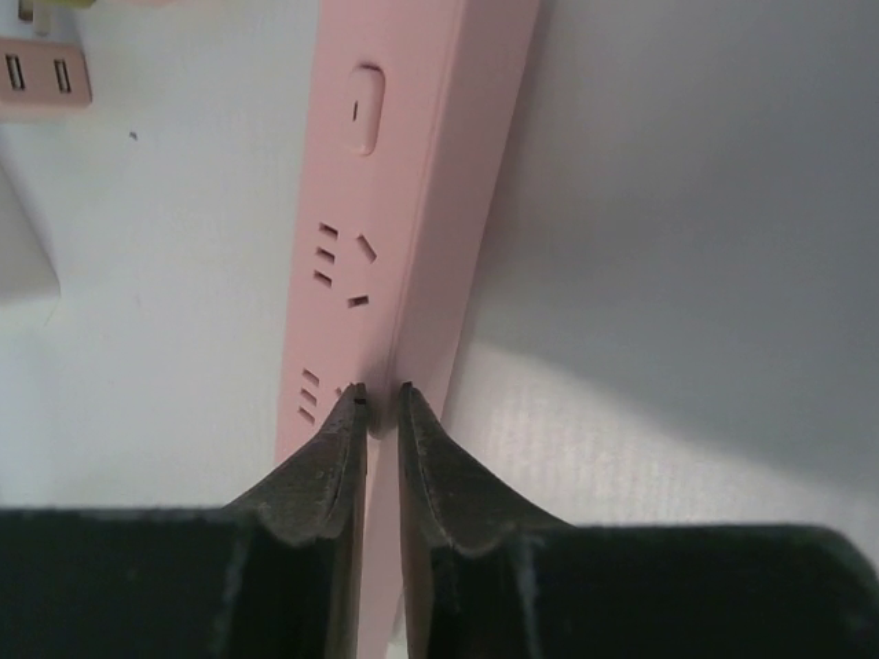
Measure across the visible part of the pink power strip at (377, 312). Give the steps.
True size: about 4.5 cm
Edge pixels: (291, 292), (460, 331)
Apparent size = sqrt((460 - 291)^2 + (331 - 292)^2) = 173 px
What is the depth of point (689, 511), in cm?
13.9
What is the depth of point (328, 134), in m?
0.137
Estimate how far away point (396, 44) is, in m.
0.120
